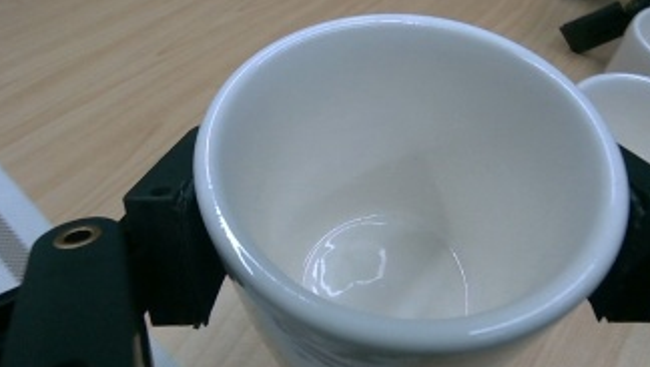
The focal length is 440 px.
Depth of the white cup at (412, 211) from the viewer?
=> 13.2 cm
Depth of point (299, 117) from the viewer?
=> 10.5 cm
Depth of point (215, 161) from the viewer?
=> 7.9 cm
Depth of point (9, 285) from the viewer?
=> 22.5 cm
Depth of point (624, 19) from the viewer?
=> 26.4 cm
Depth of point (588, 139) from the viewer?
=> 8.0 cm
